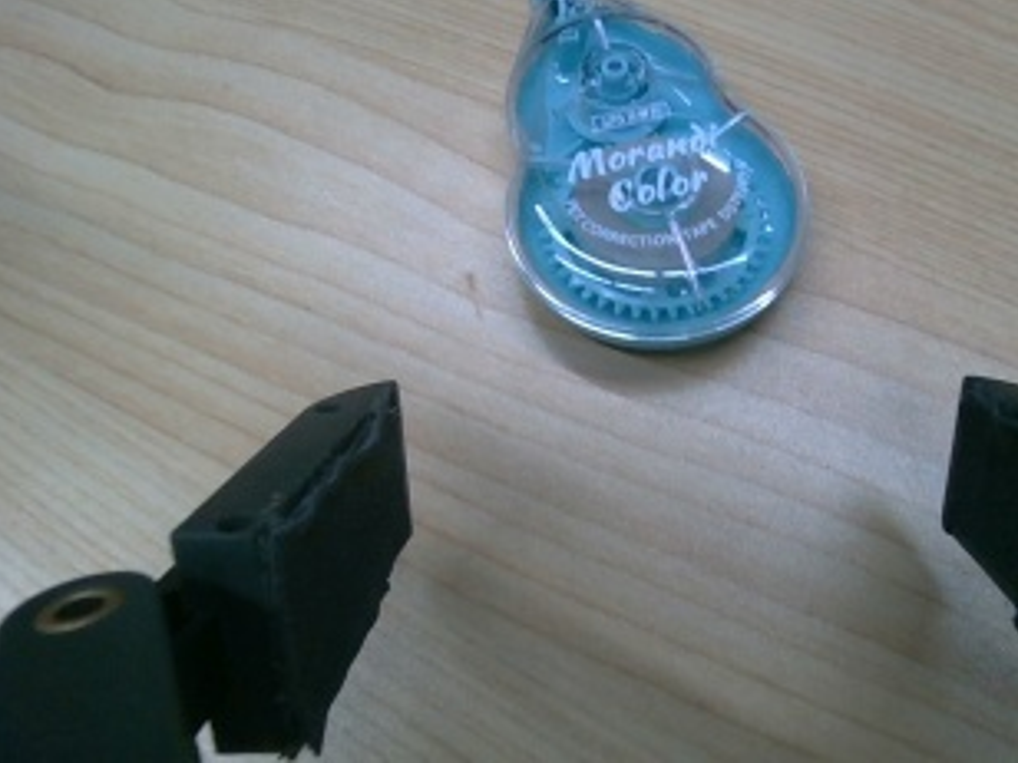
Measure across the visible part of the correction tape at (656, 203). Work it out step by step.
Physical span ≈ 4.7 cm
Edges: (520, 161), (791, 161)
Span in pixels = 791 - 520 = 271 px
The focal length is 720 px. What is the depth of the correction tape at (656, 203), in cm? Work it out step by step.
Distance = focal length * physical span / span in pixels = 720 * 4.7 / 271 = 12.5 cm
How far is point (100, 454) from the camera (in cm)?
11.7
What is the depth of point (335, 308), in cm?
12.8
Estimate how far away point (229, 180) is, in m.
0.14
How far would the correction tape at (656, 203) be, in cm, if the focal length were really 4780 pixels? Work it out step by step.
Distance = focal length * physical span / span in pixels = 4780 * 4.7 / 271 = 82.9 cm
